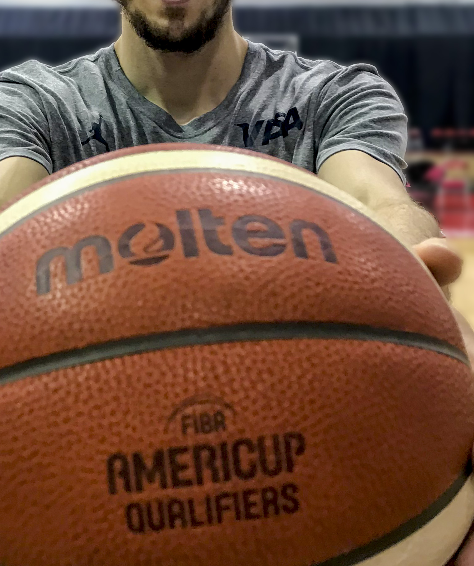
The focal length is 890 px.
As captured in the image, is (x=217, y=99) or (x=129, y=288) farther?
(x=217, y=99)

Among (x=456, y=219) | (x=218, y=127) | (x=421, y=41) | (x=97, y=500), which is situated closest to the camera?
(x=97, y=500)

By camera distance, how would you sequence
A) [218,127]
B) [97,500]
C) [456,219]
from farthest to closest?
[456,219] → [218,127] → [97,500]

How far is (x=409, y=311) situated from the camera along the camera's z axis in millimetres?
734

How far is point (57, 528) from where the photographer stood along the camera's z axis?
0.63 m

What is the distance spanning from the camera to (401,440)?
674mm

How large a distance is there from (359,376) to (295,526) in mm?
118

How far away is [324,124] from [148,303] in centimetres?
61

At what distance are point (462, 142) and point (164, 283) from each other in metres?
13.5

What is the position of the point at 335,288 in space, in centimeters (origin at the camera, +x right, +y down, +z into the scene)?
(8, 0, 70)

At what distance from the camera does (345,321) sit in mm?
692

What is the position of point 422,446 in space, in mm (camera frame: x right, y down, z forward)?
(140, 123, 690)

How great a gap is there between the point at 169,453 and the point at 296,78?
725 mm

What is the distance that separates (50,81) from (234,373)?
26.6 inches

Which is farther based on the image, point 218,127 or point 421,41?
point 421,41

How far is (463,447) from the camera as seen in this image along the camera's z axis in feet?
2.41

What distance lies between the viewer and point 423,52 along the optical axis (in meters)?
12.8

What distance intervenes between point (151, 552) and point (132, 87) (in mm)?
733

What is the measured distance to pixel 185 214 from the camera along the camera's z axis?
691 mm

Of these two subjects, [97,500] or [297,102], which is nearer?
[97,500]

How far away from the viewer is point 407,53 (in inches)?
504

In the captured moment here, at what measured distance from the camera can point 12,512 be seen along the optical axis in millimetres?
636

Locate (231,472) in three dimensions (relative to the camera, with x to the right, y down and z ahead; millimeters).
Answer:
(-4, 129, 618)
